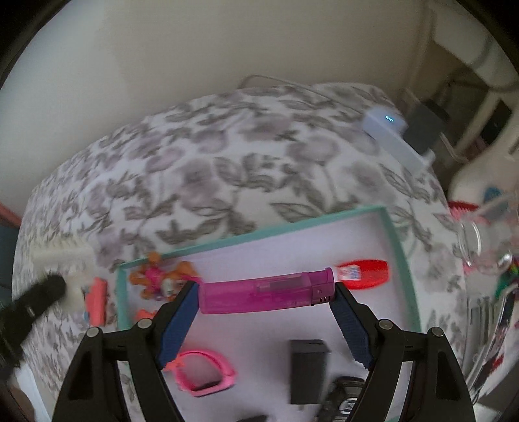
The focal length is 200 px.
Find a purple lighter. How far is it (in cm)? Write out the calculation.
Position in the image: (300, 289)
Edge pixels: (264, 277), (268, 310)
Apparent span = sqrt((268 - 264)**2 + (310 - 277)**2) = 33 px
True span ~ 1.9 cm
Distance = focal length * true span / apparent span = 200 * 1.9 / 33 = 11.5 cm
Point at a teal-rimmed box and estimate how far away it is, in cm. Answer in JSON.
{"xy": [125, 321], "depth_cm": 16.3}
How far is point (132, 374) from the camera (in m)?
0.043
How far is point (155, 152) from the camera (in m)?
0.273
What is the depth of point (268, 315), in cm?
17.4
